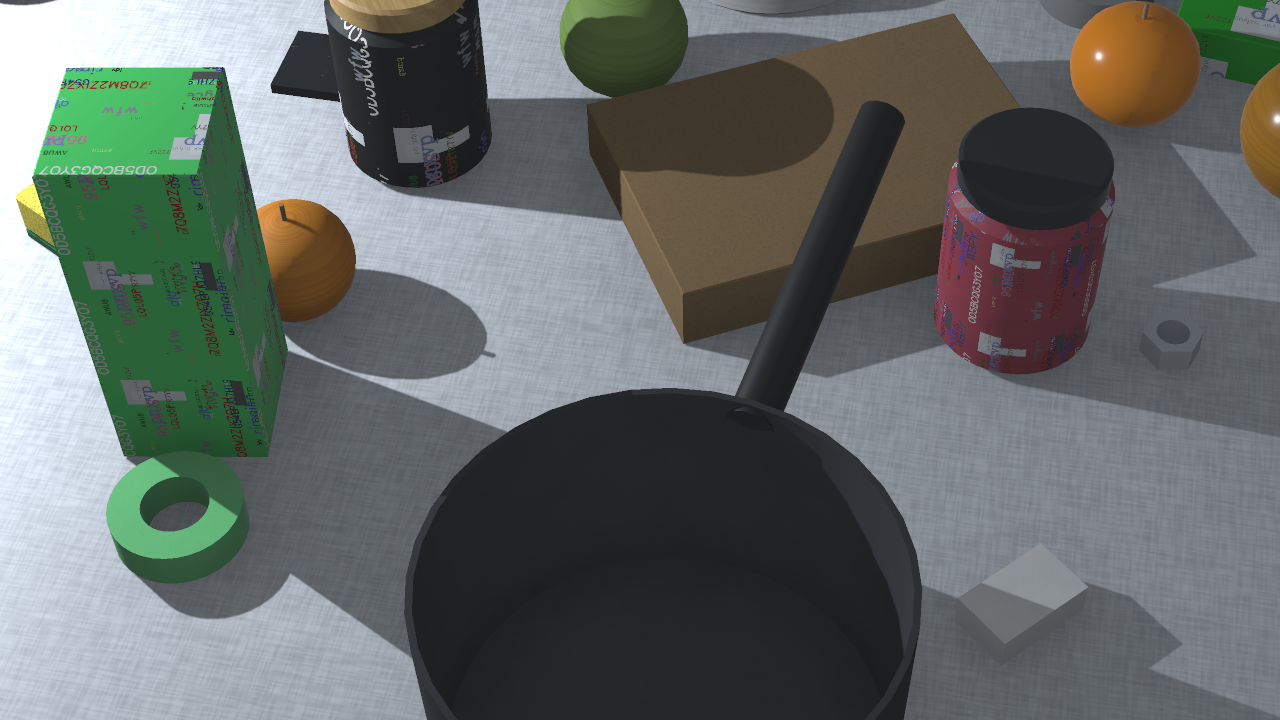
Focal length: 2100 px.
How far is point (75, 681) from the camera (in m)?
0.924
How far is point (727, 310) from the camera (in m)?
1.041
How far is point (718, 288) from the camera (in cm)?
102.6
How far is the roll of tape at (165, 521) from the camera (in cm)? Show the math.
Physical span ~ 6.2 cm
Edges: (113, 540), (243, 494)
Span in the image = sqrt((243 - 113)**2 + (540 - 494)**2) = 138 px
Depth = focal length * physical span / span in the image = 2100 * 6.2 / 138 = 94.3 cm
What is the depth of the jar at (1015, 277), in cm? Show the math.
Physical span ~ 12.9 cm
Edges: (998, 371), (1046, 109)
Span in the image = sqrt((1046 - 998)**2 + (371 - 109)**2) = 266 px
Depth = focal length * physical span / span in the image = 2100 * 12.9 / 266 = 101.8 cm
